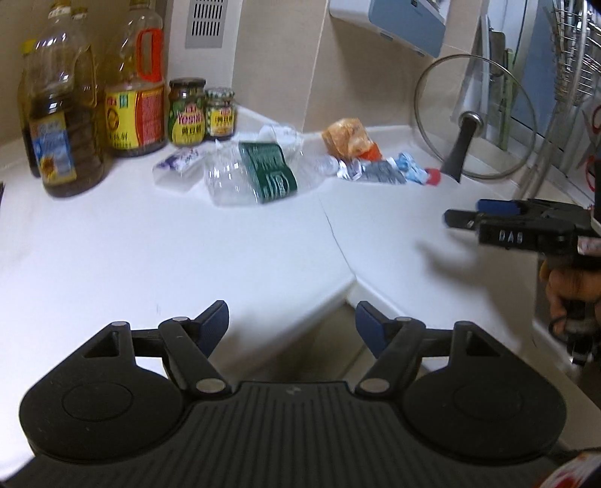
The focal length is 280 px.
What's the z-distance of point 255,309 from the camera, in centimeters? Point 255,309 sits about 23.9 cm away.
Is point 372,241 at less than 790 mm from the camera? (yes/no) yes
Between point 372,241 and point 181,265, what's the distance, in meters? It comes to 0.224 m.
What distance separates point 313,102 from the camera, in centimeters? 40.9 cm.
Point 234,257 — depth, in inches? Point 234,257 sits about 11.1 in away.
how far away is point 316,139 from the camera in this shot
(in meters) I'd estimate 0.445 m.
